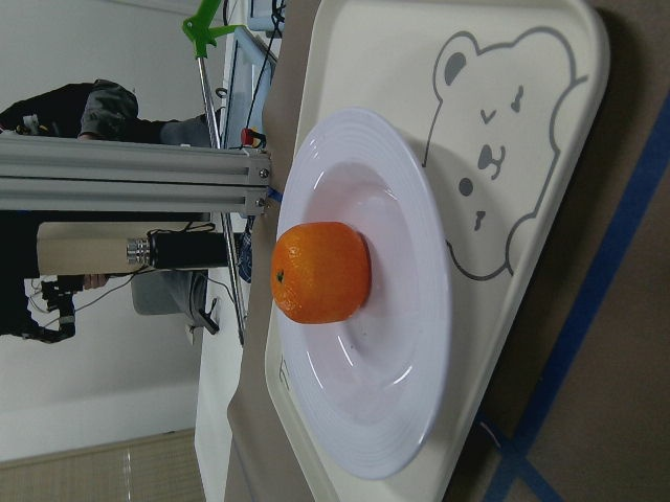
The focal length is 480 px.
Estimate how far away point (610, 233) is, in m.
0.174
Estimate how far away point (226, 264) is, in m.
0.963
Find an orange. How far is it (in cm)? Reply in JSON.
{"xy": [319, 281], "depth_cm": 30.1}
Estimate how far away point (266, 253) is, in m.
0.523
